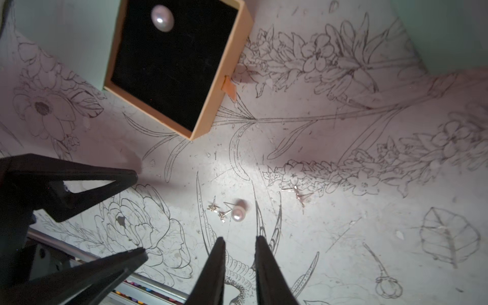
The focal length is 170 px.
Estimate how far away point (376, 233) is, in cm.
13.8
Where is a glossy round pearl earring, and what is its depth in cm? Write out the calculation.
Location: (161, 15)
Edge pixels: (153, 23), (171, 13)
Apparent size = √((171 - 153)² + (23 - 13)²) = 21 px
Real size ≈ 1.4 cm
Depth = focal length × real size / apparent size = 170 × 1.4 / 21 = 11.3 cm
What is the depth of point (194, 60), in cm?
12.4
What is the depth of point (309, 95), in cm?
12.7
